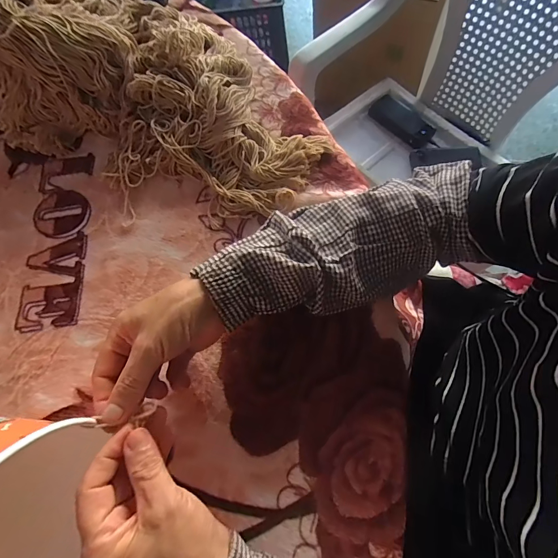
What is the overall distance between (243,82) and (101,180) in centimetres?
19.8

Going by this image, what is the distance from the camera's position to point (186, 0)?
0.491 metres

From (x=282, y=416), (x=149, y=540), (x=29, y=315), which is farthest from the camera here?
(x=29, y=315)

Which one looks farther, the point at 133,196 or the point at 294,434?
the point at 133,196

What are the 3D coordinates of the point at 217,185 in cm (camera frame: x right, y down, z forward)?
(-6.5, -10.5, 38.8)

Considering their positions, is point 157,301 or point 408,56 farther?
point 408,56

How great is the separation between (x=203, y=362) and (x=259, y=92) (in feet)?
1.086

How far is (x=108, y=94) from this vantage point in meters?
0.406

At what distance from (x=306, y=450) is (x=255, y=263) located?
171 millimetres

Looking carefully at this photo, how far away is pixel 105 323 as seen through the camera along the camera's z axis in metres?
0.374

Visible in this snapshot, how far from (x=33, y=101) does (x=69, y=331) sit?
0.259m

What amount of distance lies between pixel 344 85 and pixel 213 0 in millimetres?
588

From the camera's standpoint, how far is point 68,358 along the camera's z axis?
14.48 inches

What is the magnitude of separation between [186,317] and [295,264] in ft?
0.299

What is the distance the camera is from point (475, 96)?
0.730 metres

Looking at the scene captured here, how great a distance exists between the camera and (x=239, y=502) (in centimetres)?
31.4

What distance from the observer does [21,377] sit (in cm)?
36.9

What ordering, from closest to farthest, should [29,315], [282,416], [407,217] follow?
[407,217] < [282,416] < [29,315]

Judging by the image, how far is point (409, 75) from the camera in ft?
3.413

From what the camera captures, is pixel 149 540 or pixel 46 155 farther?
pixel 46 155

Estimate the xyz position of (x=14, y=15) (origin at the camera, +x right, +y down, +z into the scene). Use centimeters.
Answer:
(-25.9, -26.2, 35.9)

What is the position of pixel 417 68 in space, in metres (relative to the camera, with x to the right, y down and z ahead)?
(0.434, -0.658, 0.996)

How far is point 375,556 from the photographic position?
28.9 cm
